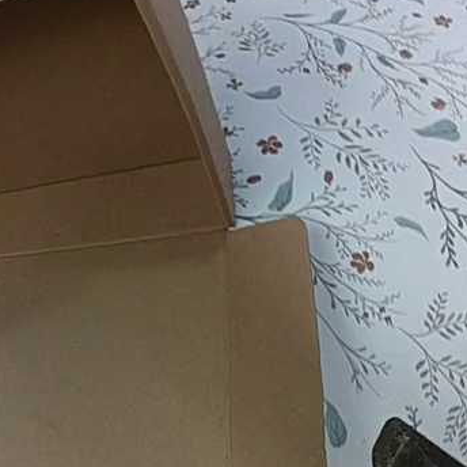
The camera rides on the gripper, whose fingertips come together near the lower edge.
The Euclidean distance from the gripper fingertips to the box at (19, 125) is 254 mm.
